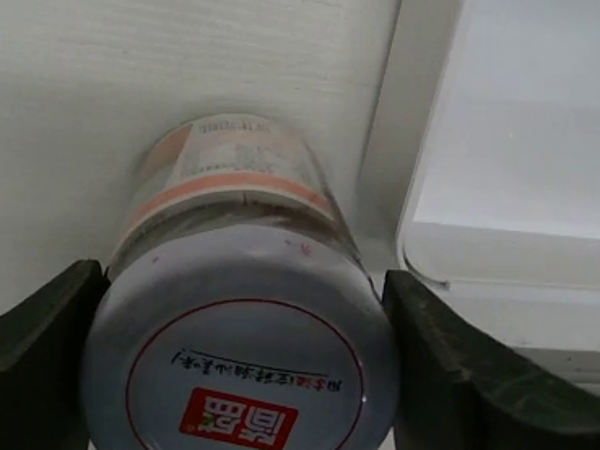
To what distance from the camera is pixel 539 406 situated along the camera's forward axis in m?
0.072

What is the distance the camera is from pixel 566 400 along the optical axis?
0.076 meters

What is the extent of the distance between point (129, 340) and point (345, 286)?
40 mm

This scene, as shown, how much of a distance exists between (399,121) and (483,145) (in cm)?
4.1

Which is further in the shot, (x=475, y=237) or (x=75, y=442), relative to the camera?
(x=475, y=237)

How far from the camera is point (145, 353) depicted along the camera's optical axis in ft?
0.371

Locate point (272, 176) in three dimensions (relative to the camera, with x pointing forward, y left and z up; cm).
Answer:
(14.1, 0.6, 1.1)

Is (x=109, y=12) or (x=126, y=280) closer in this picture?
(x=126, y=280)

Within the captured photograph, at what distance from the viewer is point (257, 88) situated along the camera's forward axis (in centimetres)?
19.1

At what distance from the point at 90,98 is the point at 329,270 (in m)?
0.105

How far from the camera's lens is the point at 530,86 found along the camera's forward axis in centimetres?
20.2

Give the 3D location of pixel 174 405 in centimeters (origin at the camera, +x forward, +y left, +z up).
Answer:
(11.8, 2.3, -3.3)

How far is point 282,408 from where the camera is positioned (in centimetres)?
12.1

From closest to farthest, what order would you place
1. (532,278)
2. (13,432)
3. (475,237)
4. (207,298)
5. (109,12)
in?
(13,432) < (207,298) < (109,12) < (532,278) < (475,237)

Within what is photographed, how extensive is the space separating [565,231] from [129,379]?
0.171 metres

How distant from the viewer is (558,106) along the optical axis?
20.7cm

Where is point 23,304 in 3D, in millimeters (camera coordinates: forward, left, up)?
(113, 50, -14)

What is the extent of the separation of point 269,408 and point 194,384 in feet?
0.049

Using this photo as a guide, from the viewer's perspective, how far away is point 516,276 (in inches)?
7.65

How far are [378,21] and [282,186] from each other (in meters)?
0.077

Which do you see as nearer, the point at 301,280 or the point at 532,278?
the point at 301,280

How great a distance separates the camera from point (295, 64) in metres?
0.190

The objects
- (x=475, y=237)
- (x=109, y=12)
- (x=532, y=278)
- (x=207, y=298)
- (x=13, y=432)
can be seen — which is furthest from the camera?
(x=475, y=237)
